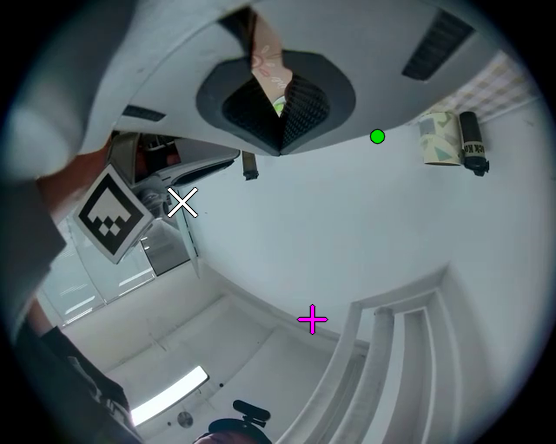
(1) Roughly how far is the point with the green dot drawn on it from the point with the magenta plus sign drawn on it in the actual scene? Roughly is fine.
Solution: 1.54 metres
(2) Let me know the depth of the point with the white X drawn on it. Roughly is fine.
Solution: 2.15 metres
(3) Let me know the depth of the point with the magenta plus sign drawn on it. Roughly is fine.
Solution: 1.12 metres
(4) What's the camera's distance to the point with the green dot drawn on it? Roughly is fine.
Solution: 0.46 metres
